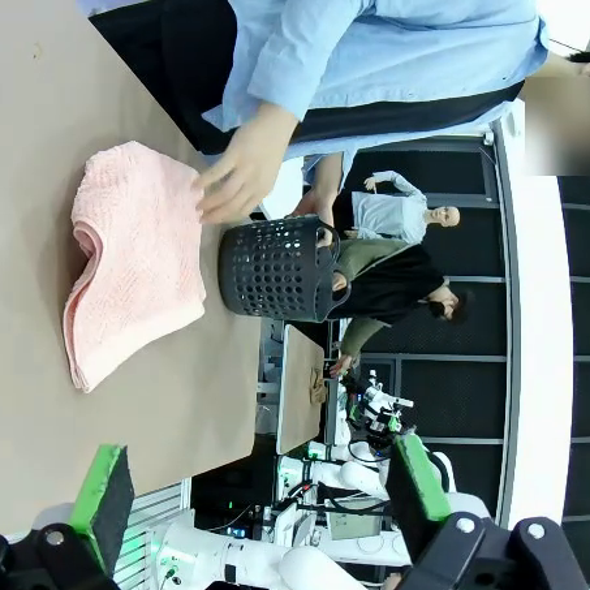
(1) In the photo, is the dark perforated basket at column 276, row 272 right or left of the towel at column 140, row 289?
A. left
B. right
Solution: B
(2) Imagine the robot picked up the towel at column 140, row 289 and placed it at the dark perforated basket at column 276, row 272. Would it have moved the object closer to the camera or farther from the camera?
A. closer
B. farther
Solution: B
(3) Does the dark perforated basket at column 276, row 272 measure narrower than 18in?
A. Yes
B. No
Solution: A
